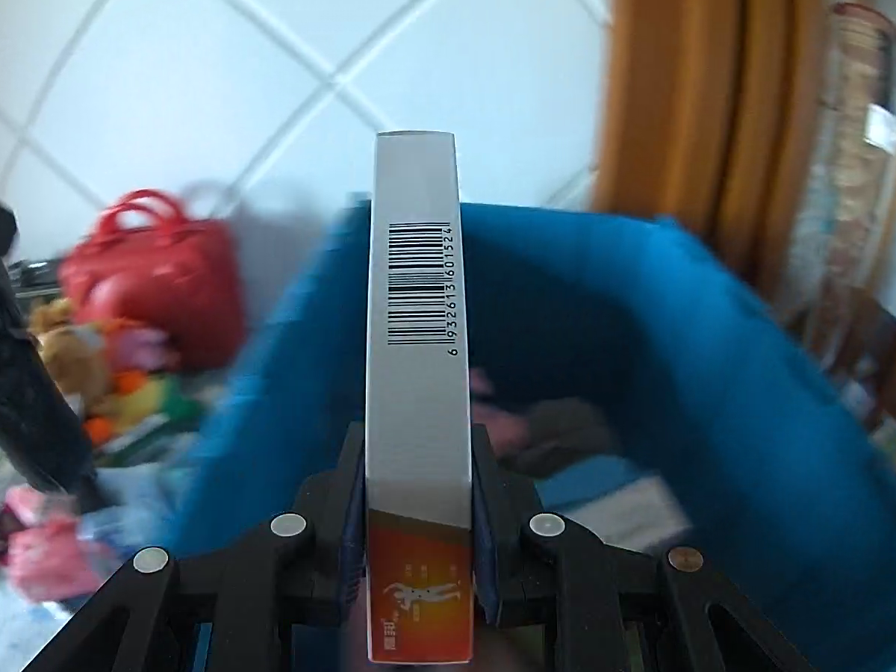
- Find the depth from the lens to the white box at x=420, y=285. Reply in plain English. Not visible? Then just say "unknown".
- The white box at x=420, y=285 lies at roughly 10.9 cm from the camera.
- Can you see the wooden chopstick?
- Nope.
